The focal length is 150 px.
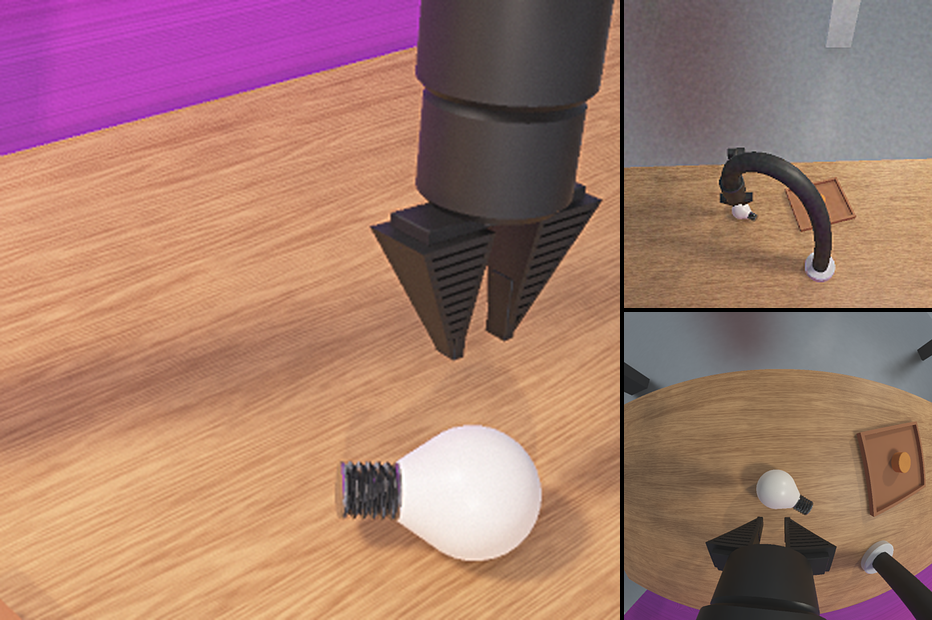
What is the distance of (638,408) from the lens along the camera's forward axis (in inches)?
9.32

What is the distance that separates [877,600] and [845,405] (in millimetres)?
709

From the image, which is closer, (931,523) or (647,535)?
(647,535)

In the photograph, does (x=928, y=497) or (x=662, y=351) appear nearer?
(x=928, y=497)

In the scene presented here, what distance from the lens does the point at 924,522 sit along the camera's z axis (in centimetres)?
26.7

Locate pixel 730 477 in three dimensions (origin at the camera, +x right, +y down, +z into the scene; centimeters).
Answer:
(-8.1, 2.0, 24.9)

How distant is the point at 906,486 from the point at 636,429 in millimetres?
655

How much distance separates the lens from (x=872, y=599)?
337mm

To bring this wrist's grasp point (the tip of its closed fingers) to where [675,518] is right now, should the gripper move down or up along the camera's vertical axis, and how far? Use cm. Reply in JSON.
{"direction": "down", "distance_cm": 5.0}

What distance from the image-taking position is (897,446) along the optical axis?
0.829 feet

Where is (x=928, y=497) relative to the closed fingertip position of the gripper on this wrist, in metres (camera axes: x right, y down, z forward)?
(0.436, 0.030, 0.110)

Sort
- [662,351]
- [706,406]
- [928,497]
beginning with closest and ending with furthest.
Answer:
[706,406] → [928,497] → [662,351]

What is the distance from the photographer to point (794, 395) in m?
0.247

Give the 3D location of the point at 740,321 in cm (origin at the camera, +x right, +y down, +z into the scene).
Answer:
(-35.5, -130.4, 86.7)

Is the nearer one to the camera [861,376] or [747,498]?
[747,498]

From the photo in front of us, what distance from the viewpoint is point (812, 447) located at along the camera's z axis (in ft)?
0.822

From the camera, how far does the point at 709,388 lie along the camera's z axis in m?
0.242

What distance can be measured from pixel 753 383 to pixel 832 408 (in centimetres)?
15.2

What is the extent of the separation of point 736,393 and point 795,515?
0.798 ft

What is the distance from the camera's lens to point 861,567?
0.263m

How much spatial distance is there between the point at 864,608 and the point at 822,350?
1.578 metres

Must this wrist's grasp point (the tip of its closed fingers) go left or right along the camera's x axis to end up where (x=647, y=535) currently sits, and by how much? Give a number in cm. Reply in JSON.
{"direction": "left", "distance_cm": 33.0}

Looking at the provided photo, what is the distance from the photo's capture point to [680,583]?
0.830 ft

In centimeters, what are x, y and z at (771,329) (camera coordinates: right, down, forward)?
(-6.0, -113.3, 88.0)

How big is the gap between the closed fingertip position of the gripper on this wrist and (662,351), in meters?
1.804

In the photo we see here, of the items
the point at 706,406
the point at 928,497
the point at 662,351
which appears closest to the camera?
the point at 706,406

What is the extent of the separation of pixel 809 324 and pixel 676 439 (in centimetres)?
145.3
